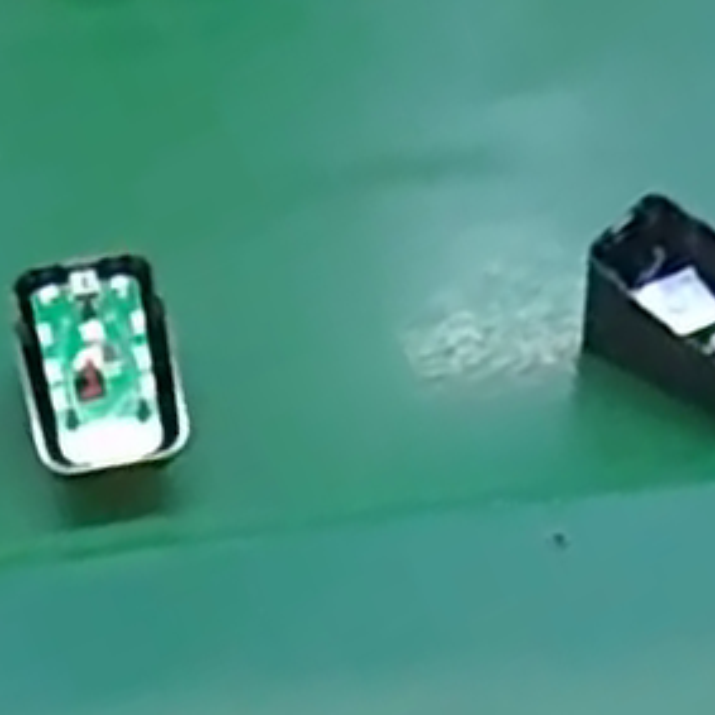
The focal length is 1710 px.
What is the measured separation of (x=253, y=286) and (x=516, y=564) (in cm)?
36.5

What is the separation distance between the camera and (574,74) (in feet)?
2.767

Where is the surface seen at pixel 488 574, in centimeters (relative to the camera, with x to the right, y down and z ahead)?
(3.6, 6.0, 47.0)

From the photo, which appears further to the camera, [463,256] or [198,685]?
[463,256]

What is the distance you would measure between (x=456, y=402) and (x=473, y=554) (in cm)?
37.5

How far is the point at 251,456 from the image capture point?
0.818m

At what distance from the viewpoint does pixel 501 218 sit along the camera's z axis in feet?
2.780

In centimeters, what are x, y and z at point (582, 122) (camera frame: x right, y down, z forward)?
(10.9, -11.4, 85.7)

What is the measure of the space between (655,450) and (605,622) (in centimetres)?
8.9

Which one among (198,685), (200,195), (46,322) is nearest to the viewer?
(198,685)

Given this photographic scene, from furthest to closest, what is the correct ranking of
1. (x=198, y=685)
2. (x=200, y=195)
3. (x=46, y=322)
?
1. (x=200, y=195)
2. (x=46, y=322)
3. (x=198, y=685)

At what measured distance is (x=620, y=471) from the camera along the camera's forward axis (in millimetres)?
541

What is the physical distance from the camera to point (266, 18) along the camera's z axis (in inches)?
31.03

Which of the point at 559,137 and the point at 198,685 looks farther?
the point at 559,137

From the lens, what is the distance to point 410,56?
0.814 meters

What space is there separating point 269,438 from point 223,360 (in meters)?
0.044

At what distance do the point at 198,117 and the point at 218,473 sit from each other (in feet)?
0.550

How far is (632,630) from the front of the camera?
456 mm

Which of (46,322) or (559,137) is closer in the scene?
(46,322)

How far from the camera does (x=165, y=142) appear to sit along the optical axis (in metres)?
0.786

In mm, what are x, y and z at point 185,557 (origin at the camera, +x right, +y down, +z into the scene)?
(-49, 57, 483)

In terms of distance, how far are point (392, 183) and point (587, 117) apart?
10.6 cm

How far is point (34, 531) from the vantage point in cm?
49.5
